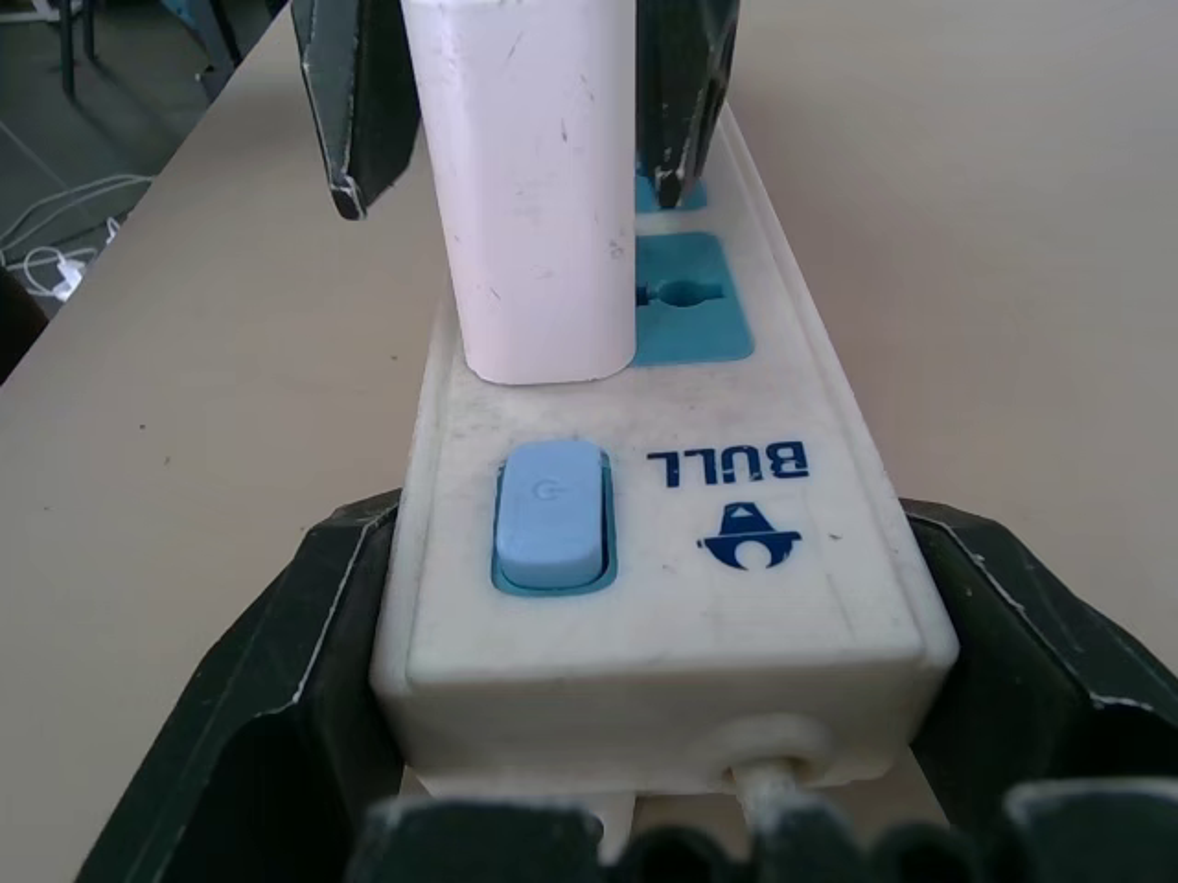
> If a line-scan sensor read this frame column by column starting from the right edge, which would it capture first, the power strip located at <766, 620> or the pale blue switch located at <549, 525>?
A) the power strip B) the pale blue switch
A)
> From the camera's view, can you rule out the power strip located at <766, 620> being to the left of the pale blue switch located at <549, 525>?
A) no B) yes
B)
